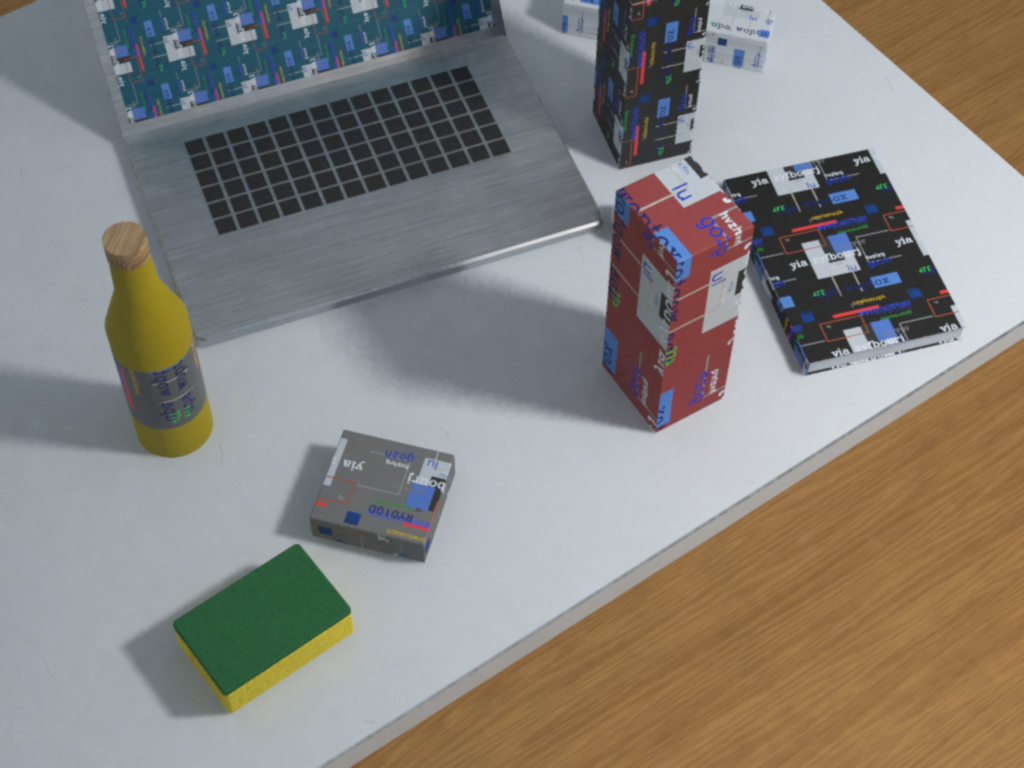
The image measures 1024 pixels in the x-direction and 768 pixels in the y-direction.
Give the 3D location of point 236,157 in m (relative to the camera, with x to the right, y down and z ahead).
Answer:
(-0.239, -0.197, 1.552)

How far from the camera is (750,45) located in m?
1.607

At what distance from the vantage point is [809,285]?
1468 millimetres

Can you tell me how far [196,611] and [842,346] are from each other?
0.549m

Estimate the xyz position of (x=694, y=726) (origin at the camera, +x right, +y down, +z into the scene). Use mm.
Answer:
(195, 367, 1915)

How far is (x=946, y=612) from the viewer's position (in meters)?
1.995

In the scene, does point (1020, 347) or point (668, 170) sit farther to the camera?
point (1020, 347)

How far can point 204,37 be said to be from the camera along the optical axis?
1.557 m

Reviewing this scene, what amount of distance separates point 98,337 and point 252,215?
0.167 m

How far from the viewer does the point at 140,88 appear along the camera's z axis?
1.555 meters

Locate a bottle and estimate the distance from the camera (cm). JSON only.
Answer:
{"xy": [154, 349], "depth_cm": 127.6}

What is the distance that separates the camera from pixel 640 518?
1.361 meters

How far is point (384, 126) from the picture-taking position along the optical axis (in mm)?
1574

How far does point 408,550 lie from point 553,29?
0.574 metres

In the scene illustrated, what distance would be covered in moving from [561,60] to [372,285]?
315 millimetres

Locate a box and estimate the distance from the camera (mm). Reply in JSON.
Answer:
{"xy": [383, 495], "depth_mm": 1339}

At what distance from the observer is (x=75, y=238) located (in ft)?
4.971

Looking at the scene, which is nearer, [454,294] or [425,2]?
[454,294]

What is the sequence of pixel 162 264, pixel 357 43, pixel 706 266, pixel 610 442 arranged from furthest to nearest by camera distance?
pixel 357 43 > pixel 162 264 > pixel 610 442 > pixel 706 266
